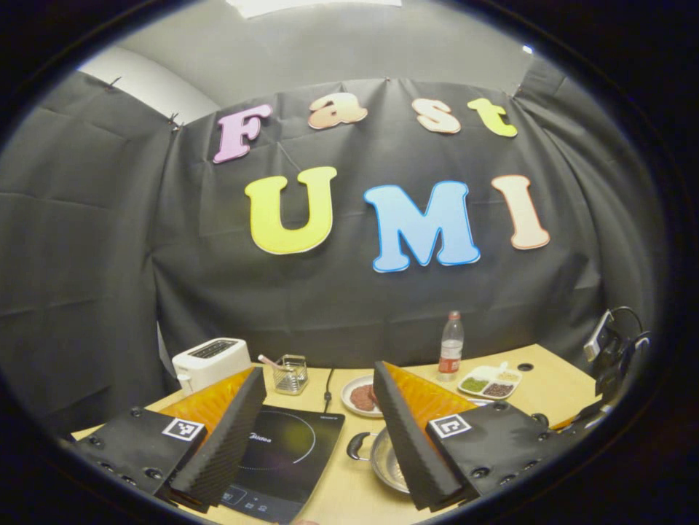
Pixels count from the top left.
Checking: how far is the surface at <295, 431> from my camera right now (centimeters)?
~33.3 centimeters
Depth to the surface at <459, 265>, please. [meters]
~0.701 meters
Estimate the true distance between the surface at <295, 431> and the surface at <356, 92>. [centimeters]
~133.3 centimeters
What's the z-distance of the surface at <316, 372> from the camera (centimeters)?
~70.5 centimeters
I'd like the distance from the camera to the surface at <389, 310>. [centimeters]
~72.9 centimeters
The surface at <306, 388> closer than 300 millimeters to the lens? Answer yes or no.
No
